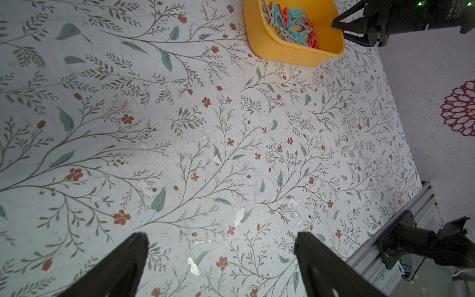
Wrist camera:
In the image from the wrist camera, what shift lines the gripper up on the shallow yellow plastic storage box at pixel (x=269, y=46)? A rough figure will do.
right by 81 millimeters, up by 104 millimeters
What's the remaining forward stroke to the shallow yellow plastic storage box? A rough figure will do.
about 309 millimeters
